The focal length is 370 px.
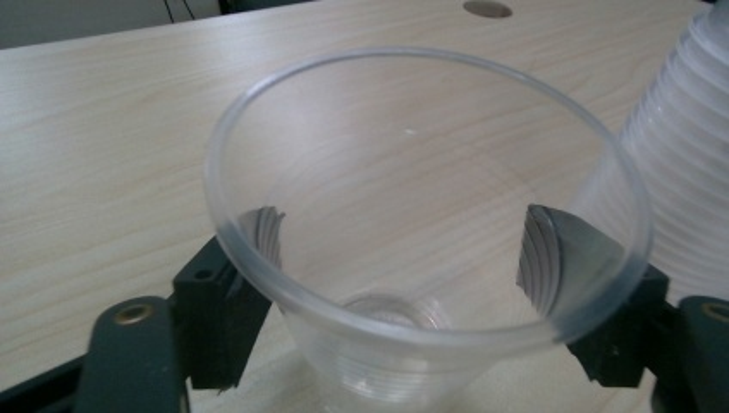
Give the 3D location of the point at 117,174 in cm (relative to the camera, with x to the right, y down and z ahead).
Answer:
(-12.4, -1.6, 18.6)

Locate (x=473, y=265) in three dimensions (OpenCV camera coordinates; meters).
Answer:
(0.047, 0.025, 0.161)

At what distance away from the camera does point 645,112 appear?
12.3cm

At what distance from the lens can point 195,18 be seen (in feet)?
3.934

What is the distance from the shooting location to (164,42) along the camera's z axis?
0.284 m

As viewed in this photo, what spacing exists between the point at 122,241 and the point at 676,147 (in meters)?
0.207

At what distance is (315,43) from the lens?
0.295m

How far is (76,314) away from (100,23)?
1.295 meters

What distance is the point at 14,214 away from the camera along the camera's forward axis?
16.6 cm

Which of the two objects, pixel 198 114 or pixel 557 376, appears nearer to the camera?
pixel 557 376

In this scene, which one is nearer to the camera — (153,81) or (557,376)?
(557,376)

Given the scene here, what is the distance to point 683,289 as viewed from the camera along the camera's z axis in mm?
132

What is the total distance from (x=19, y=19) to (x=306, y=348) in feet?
4.488

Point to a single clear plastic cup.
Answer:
[425,233]

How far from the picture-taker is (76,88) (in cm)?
23.5

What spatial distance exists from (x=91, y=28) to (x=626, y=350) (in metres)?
1.427

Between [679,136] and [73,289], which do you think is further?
[73,289]

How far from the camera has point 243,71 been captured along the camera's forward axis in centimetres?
26.0
